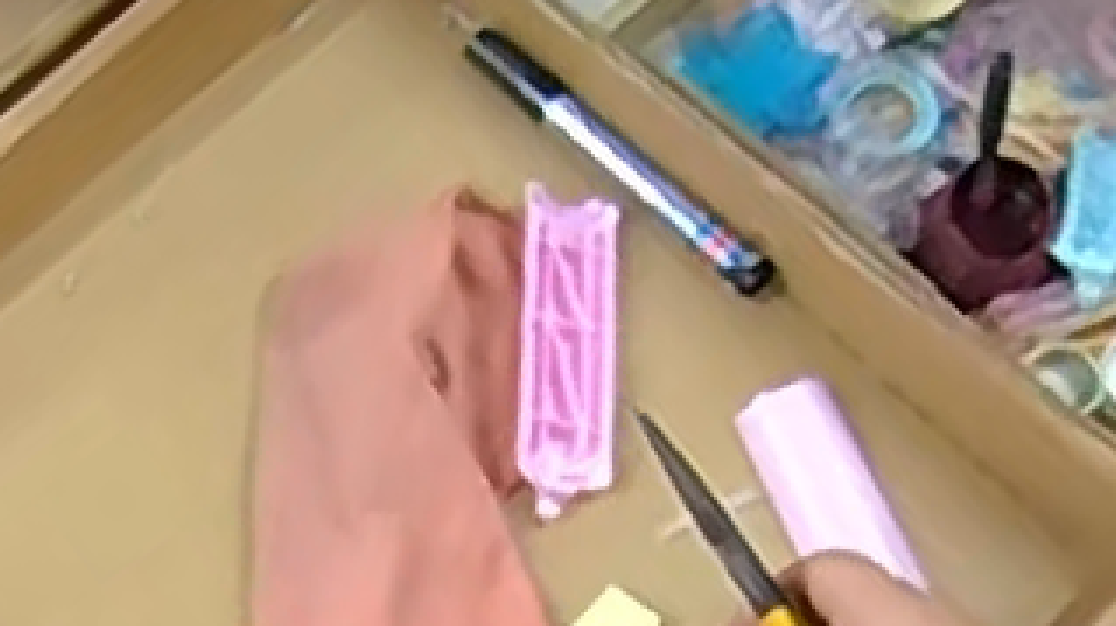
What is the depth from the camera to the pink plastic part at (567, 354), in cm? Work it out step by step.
Opposite edges: (574, 200), (563, 512)
Real span parallel to the image plane: about 10.7 cm
Span in pixels = sqrt((574 - 563)^2 + (512 - 200)^2) = 312 px
Focal length: about 2000 px
Depth = focal length * real span / span in pixels = 2000 * 10.7 / 312 = 68.6 cm
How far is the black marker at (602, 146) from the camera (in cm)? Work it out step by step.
Opposite edges: (469, 34), (767, 290)
Real span parallel to the image plane: about 13.9 cm
Span in pixels = sqrt((767 - 469)^2 + (290 - 34)^2) = 393 px
Depth = focal length * real span / span in pixels = 2000 * 13.9 / 393 = 70.7 cm
